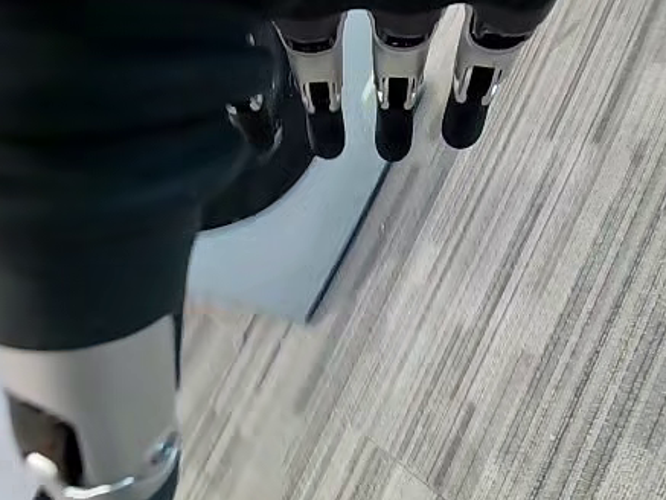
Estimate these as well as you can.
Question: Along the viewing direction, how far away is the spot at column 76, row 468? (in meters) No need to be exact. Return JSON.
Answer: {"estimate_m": 0.07}

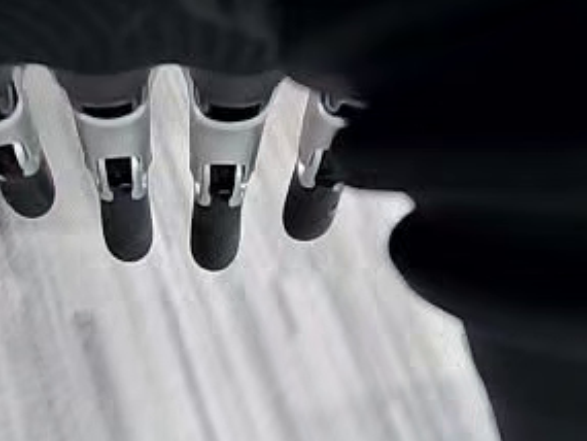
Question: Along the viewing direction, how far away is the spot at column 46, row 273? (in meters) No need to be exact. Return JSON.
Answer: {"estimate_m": 0.71}

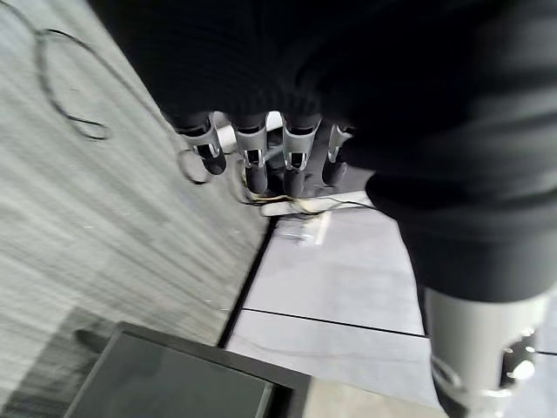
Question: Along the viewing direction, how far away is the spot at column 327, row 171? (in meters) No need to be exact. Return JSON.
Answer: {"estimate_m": 0.17}

